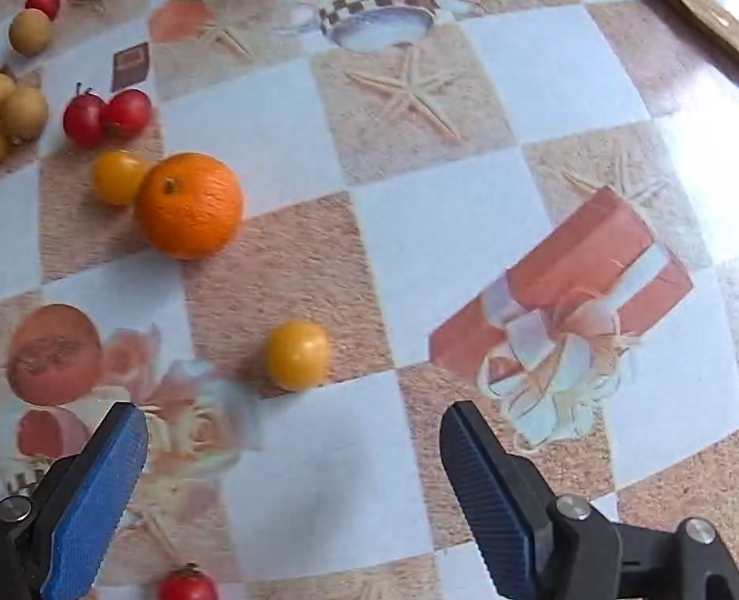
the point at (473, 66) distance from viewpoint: 17.3 centimeters
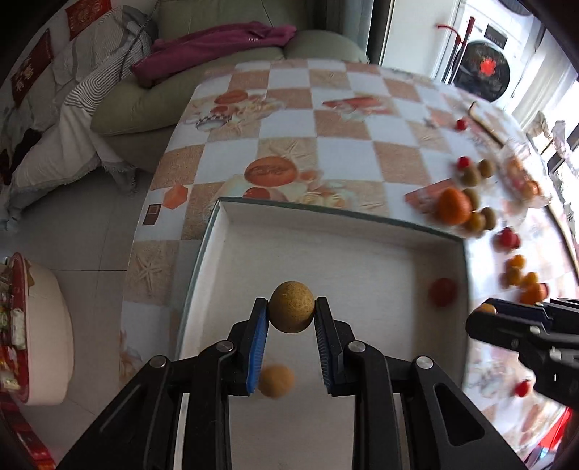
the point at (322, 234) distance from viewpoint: 18.4 centimeters
